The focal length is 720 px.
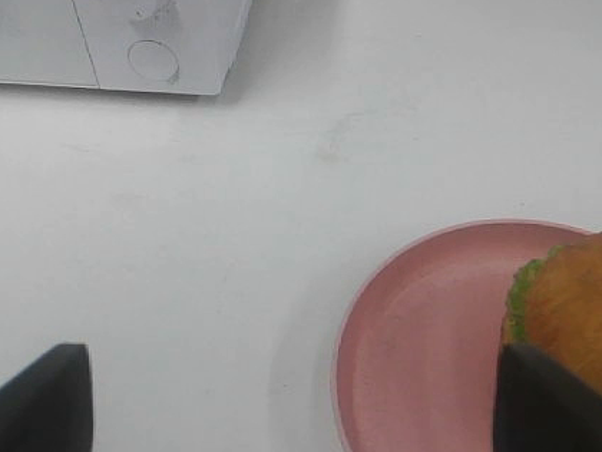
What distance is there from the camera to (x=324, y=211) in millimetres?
468

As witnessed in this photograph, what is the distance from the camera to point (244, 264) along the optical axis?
1.446ft

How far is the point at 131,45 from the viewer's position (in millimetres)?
500

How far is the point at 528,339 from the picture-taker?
0.991 feet

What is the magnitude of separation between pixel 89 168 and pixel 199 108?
0.313ft

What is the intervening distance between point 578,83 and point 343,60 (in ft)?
0.594

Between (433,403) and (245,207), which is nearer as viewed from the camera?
(433,403)

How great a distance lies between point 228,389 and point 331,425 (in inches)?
2.30

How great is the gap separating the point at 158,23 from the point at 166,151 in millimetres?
88

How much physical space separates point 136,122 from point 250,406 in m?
0.248

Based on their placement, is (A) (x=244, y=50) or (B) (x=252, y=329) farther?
(A) (x=244, y=50)

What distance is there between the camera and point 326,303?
42.1cm

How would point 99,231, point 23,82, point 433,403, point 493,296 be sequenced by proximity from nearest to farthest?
point 433,403, point 493,296, point 99,231, point 23,82

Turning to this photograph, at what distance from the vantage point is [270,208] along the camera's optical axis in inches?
18.54

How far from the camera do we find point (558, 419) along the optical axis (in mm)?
99

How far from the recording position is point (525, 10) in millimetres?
613

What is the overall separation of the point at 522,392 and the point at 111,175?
1.390ft

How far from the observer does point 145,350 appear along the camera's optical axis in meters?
0.403

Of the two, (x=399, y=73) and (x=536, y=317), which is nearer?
(x=536, y=317)

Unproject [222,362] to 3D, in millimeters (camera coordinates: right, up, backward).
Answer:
(-43, -75, -397)

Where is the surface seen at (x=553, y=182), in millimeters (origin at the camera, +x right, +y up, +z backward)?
(169, 29, -481)

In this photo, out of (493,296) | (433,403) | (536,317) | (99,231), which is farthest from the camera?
(99,231)

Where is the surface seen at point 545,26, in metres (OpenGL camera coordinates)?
(0.204, 0.166, -0.598)
